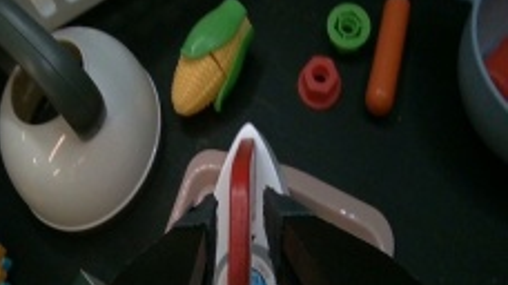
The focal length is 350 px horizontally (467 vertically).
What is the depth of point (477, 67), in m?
0.21
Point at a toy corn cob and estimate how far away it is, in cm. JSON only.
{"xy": [210, 65], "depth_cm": 25.9}
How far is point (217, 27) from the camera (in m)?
0.26
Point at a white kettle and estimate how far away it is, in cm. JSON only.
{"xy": [81, 116], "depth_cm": 20.5}
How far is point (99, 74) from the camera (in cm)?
23.5
